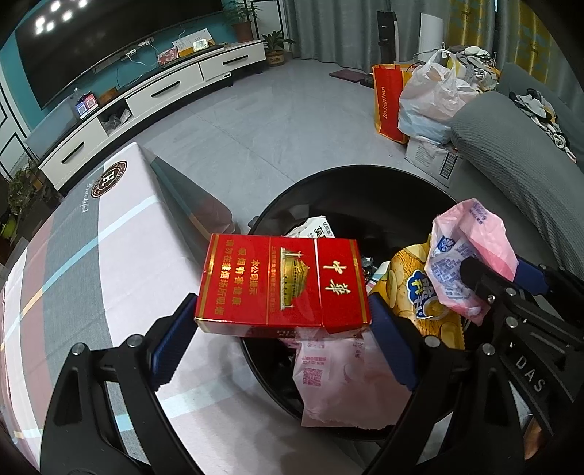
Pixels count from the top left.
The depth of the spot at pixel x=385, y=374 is 10.3 cm.
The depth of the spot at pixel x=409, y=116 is 64.4 cm.
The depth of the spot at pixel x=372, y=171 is 19.5 cm.
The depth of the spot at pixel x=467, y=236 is 10.5 cm.
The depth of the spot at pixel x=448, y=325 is 12.6 cm.
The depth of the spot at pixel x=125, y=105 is 110.5 cm.
